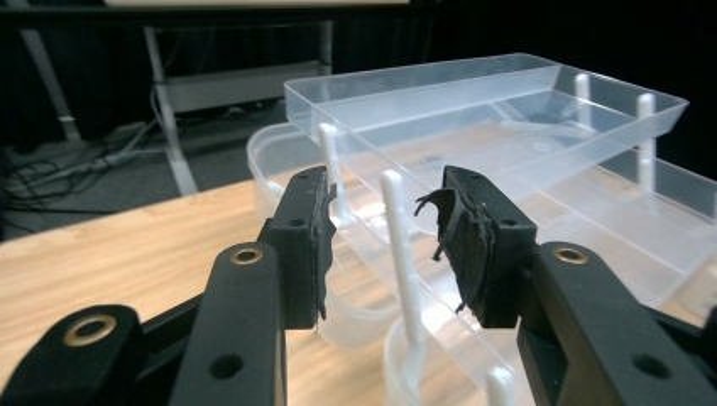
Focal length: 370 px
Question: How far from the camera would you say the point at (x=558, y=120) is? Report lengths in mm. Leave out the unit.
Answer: 357

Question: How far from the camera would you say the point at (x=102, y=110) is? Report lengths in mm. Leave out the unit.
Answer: 1736

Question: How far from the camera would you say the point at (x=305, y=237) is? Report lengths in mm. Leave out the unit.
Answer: 80

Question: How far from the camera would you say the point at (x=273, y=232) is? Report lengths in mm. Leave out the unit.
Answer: 80

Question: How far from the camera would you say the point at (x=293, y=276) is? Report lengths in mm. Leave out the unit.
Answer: 82

